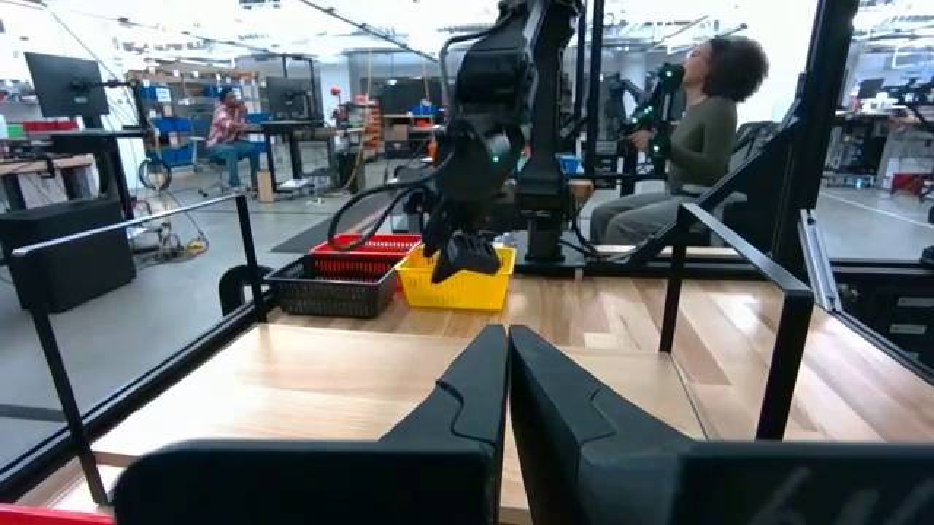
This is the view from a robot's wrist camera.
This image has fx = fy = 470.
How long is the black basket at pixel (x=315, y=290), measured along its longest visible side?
0.164 m

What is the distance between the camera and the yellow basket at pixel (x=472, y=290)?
0.616 m

